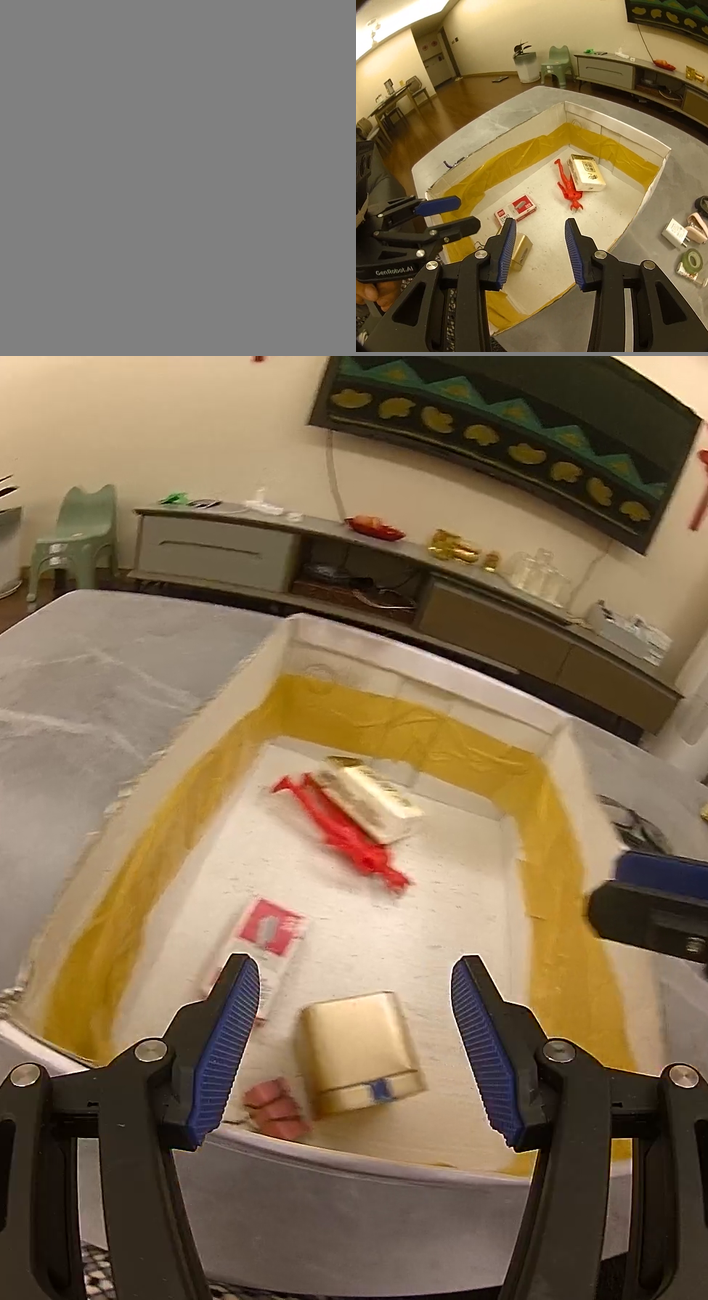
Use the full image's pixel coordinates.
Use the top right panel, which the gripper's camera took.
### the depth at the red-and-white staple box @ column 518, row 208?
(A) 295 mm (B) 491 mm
A

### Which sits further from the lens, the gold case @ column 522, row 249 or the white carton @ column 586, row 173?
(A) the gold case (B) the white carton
B

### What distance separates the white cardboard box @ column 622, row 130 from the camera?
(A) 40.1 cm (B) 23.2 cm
B

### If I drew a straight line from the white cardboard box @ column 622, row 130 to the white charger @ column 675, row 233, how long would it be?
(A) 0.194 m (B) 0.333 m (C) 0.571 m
A

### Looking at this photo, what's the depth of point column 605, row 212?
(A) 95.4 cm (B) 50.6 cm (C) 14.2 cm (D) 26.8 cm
D

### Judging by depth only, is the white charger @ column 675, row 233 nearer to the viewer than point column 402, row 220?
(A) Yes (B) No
B

